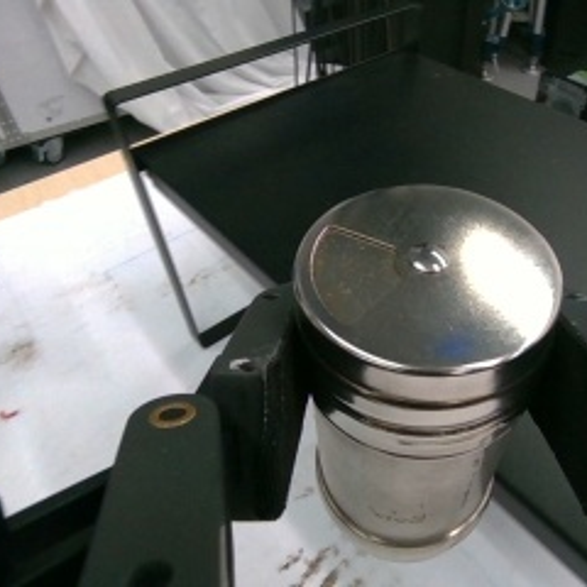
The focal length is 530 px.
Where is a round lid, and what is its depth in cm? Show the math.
Location: (429, 272)
Opposite edges: (294, 280), (561, 280)
Apparent span = 561 - 294 = 267 px
Physical span ≈ 3.7 cm
Distance from the camera = focal length * physical span / apparent span = 530 * 3.7 / 267 = 7.3 cm
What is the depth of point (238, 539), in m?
0.283
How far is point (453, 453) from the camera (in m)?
0.075
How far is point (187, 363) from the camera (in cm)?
36.7
